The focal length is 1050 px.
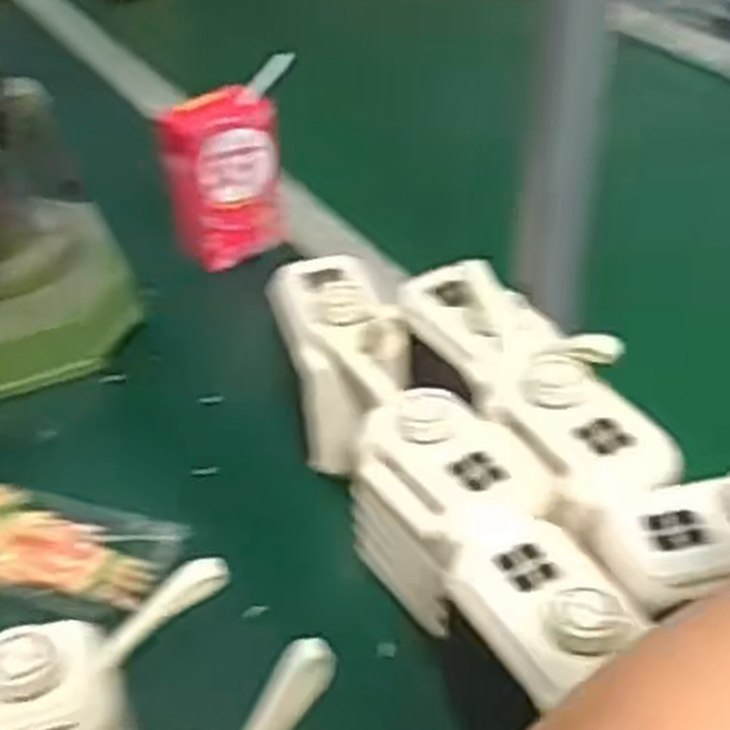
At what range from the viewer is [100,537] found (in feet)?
1.752

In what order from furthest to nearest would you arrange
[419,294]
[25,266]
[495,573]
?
[25,266] → [419,294] → [495,573]

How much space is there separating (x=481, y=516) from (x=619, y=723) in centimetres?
20.3

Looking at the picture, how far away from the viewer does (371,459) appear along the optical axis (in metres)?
0.465

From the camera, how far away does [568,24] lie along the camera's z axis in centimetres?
45.6

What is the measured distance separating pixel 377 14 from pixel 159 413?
3.719 feet

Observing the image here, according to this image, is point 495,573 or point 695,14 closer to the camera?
point 495,573

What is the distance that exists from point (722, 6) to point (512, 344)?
2.371 feet

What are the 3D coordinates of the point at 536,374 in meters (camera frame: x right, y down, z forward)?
(0.077, 0.005, 0.481)

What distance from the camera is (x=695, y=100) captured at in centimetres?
107.6

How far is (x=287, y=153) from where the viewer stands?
170.5 cm

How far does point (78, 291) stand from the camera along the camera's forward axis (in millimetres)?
710

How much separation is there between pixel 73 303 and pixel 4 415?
107mm

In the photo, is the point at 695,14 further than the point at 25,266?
Yes

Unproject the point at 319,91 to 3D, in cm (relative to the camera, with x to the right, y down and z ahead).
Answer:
(-7.2, -42.1, 166.6)

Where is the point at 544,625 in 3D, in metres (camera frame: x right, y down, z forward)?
(0.063, 0.091, 0.365)

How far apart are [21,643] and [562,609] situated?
0.190m

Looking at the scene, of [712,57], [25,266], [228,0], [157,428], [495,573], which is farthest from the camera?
[228,0]

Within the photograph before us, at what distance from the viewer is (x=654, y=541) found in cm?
40.1

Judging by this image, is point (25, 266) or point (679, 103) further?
point (679, 103)

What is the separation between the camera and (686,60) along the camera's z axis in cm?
106.0

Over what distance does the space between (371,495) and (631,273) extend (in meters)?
0.477

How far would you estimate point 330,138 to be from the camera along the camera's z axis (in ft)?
5.606
